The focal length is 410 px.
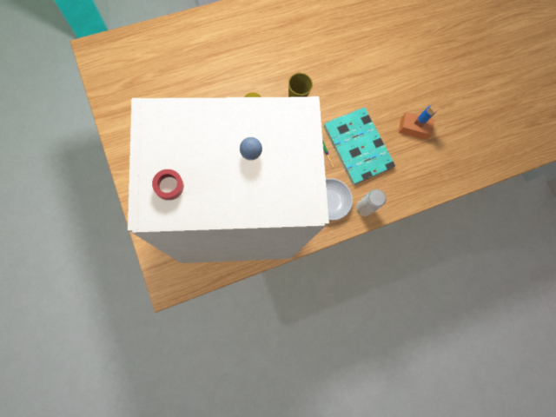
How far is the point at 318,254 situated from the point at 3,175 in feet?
5.38

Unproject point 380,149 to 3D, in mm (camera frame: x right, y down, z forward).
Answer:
(326, -188, 1303)

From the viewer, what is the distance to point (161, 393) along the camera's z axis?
1.88 m

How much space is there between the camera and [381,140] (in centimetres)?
131.1

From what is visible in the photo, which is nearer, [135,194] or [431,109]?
[135,194]

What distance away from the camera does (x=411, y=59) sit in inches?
55.71

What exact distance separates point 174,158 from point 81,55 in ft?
2.86

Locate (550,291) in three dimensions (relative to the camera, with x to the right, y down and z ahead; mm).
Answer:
(1434, 437, 2145)

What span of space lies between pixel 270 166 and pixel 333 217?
22.59 inches

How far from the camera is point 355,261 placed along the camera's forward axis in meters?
2.10

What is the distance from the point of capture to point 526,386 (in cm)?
202.6

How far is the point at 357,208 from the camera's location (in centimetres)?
125.8

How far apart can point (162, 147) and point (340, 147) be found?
71.9cm

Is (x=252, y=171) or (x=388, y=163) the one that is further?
(x=388, y=163)

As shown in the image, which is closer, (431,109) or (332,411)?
(431,109)

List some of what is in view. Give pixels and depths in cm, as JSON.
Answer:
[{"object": "ball", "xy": [250, 148], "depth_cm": 67.5}, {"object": "cup", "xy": [300, 85], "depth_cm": 130.5}, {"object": "book", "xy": [359, 146], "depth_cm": 130.0}]

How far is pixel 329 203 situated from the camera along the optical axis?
127.0cm

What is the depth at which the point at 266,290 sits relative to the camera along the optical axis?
2027 millimetres
